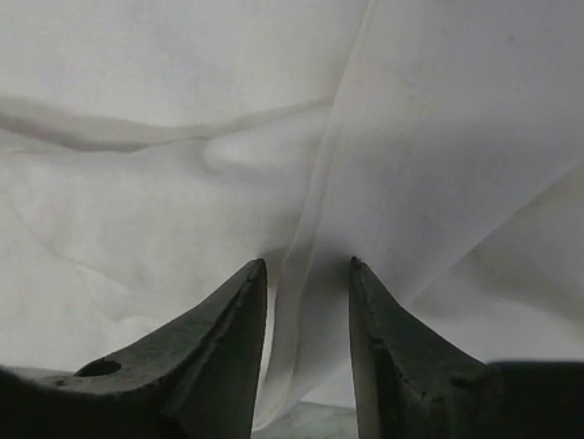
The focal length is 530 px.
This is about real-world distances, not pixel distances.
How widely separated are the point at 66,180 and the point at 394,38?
0.097m

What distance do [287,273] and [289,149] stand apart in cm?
3.7

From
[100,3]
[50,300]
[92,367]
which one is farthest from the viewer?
[50,300]

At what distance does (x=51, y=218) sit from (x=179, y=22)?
0.065m

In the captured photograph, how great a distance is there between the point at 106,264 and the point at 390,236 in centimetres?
8.2

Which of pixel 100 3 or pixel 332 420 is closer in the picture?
pixel 100 3

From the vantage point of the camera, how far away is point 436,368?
0.249 ft

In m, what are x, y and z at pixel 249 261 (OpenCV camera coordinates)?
(-0.012, 0.012, 0.149)

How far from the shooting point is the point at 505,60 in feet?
0.436

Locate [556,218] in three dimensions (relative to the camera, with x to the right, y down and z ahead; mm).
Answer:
(79, 0, 153)

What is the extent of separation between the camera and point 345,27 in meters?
0.142

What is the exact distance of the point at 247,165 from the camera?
0.487 feet

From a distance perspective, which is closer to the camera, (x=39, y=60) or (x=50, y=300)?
(x=39, y=60)

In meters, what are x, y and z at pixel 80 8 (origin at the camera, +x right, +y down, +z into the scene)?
(-0.057, -0.057, 0.143)

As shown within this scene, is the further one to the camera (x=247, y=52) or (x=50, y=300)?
(x=50, y=300)

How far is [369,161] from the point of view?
144 mm

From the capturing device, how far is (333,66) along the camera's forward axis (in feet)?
0.478

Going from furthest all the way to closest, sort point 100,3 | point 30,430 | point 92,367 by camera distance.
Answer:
1. point 100,3
2. point 92,367
3. point 30,430

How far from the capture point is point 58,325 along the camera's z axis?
0.183m

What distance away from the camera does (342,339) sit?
0.164m

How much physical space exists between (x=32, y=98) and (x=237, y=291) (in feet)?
0.282

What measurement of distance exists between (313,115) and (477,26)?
4.9 centimetres

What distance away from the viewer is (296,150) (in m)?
0.148
